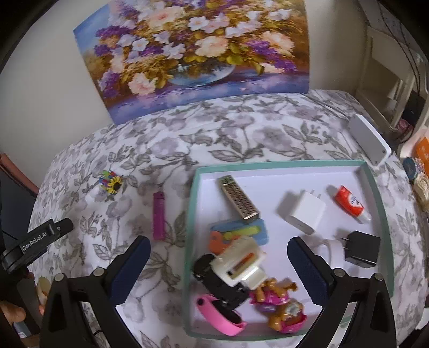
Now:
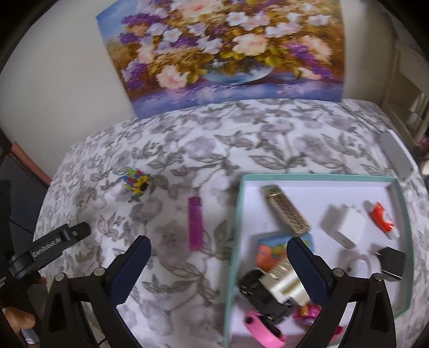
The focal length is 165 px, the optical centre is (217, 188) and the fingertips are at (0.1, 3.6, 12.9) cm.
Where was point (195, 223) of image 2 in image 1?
[158, 216]
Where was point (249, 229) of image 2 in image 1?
[204, 218]
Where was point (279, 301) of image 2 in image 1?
[229, 285]
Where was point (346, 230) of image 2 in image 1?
[301, 214]
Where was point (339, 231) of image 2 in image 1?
[294, 215]
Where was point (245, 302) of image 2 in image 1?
[201, 286]
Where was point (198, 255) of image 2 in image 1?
[161, 244]
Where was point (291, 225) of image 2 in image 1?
[239, 211]
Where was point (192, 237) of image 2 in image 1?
[156, 228]
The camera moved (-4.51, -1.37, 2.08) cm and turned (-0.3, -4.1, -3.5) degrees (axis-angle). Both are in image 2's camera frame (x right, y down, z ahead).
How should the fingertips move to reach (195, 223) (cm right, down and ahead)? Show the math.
Same point in image 1: (158, 216)
Lens distortion: too large to triangulate
Depth ~ 22.3 cm
Right of the camera ~ -3.0 cm
Down from the camera ~ 4.9 cm
Offset = (right, down, depth) - fingertips = (-3.0, 4.9, 22.3) - (0.1, 3.6, 12.9) = (-3.1, 1.3, 9.4) cm
Between the fingers? no
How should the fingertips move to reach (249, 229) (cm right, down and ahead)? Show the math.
Same point in image 1: (204, 218)
Lens distortion: small
Without the rotation = (204, 218) rotated by (0.3, 4.1, 3.5) degrees = (214, 217)
Disparity in x = 214 - 249 = -35 px
Pixels from centre = 214 - 217 = -3 px
Depth = (focal length * move right - pixels from centre * move ahead) / disparity = (165 * (-4.51) - (-3) * 2.08) / (-35) = (-744.15 - (-6.24)) / (-35) = -737.91 / (-35) = 21.1 cm
Right of the camera ~ 4.3 cm
Down from the camera ~ 5.5 cm
Offset = (right, down, depth) - fingertips = (4.3, 5.5, 21.1) - (0.1, 3.6, 12.9) = (4.2, 1.9, 8.2) cm
Between the fingers? no
